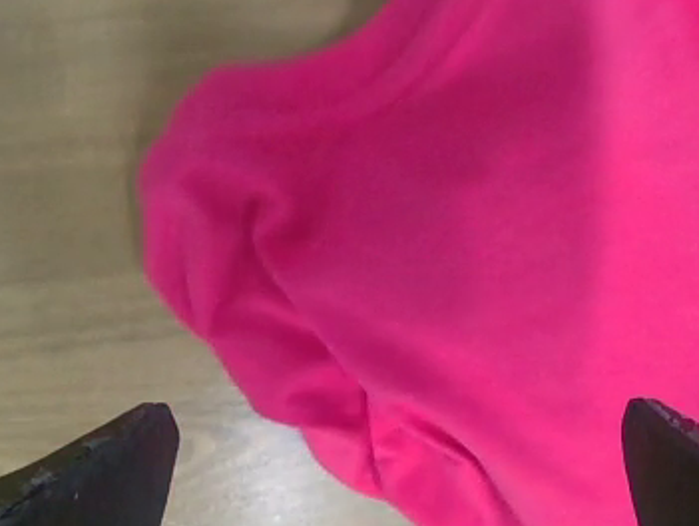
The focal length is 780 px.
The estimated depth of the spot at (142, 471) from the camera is one hundred thirty millimetres.
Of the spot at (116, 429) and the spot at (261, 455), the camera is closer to the spot at (116, 429).
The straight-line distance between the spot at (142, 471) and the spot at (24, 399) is one hundred eighteen millimetres.
